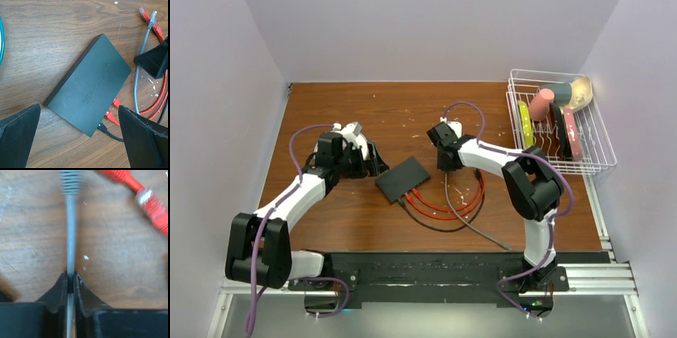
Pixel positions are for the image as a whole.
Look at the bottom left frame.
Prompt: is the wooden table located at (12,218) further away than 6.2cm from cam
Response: Yes.

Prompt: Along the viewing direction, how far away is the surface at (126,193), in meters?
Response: Approx. 0.130m.

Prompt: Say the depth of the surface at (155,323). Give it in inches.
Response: Approx. 1.3in.

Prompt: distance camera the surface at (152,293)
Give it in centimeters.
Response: Approx. 16.0cm.

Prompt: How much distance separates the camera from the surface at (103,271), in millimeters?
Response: Approx. 151mm.

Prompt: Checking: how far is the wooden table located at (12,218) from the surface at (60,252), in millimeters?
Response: Approx. 51mm.

